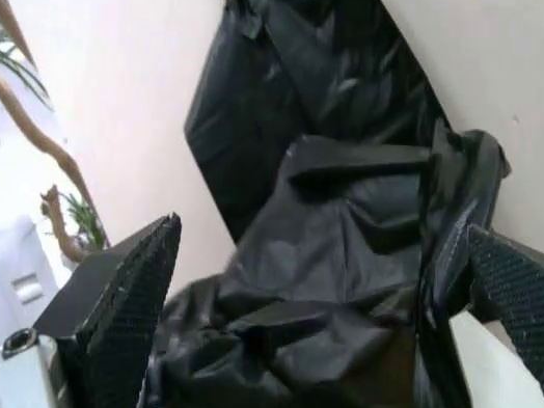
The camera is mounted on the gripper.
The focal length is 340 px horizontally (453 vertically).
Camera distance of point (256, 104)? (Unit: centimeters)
Approx. 49.0 centimeters.
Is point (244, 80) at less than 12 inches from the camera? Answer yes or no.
No.
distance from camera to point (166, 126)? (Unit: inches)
Approx. 25.7 inches.
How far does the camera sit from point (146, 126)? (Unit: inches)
Approx. 26.7 inches.
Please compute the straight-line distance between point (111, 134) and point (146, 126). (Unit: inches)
Approx. 4.5 inches.
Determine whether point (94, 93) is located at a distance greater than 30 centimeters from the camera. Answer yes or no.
Yes.
